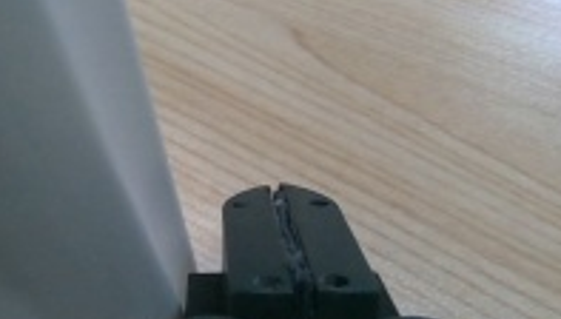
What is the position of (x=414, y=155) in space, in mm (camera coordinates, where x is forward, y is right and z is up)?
(133, 27, 1)

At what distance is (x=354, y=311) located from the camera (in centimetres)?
7.5

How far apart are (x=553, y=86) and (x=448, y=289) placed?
0.184ft

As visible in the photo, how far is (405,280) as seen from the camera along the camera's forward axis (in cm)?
11.7

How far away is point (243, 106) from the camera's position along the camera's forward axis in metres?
0.14

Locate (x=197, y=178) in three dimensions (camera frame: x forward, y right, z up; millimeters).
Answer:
(128, -17, -4)

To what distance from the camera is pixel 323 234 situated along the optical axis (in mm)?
88

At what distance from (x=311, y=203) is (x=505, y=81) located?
0.07 metres

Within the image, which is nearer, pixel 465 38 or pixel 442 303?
pixel 442 303

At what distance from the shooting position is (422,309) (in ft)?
0.38

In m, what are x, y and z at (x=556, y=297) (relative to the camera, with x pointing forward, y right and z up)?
(0.117, 0.050, -0.025)

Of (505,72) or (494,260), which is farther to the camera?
(505,72)

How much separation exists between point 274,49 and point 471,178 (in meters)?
0.05

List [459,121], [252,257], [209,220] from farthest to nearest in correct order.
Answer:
[459,121]
[209,220]
[252,257]

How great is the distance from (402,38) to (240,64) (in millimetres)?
39

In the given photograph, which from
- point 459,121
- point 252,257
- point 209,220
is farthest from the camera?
point 459,121

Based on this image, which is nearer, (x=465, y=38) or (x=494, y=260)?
(x=494, y=260)

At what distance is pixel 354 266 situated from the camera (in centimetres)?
8.1

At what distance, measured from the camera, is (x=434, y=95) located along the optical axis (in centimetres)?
14.2

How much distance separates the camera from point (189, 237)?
10.1cm

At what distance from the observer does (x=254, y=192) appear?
0.11m

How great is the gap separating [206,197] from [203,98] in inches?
1.05

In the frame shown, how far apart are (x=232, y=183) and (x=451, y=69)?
57 millimetres
